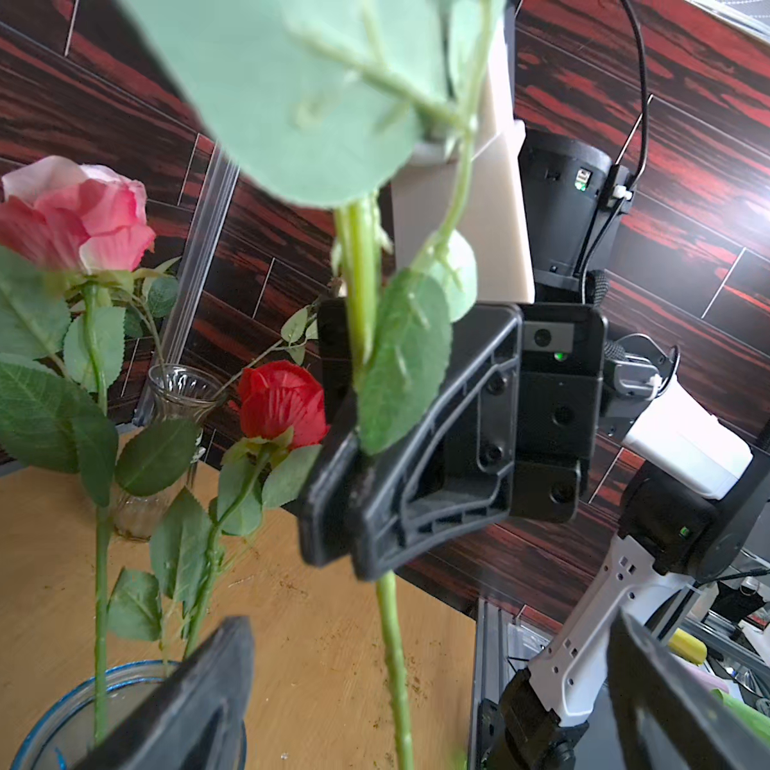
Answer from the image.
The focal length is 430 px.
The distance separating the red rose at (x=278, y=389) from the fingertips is 225 mm.
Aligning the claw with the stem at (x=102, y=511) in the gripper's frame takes 165 mm left and 66 mm down.
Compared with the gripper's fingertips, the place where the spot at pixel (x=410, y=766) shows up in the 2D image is lower.
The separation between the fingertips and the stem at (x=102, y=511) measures 209 mm.
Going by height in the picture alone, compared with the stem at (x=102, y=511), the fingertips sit lower.
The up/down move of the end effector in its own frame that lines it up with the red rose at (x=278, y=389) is 44 mm down.
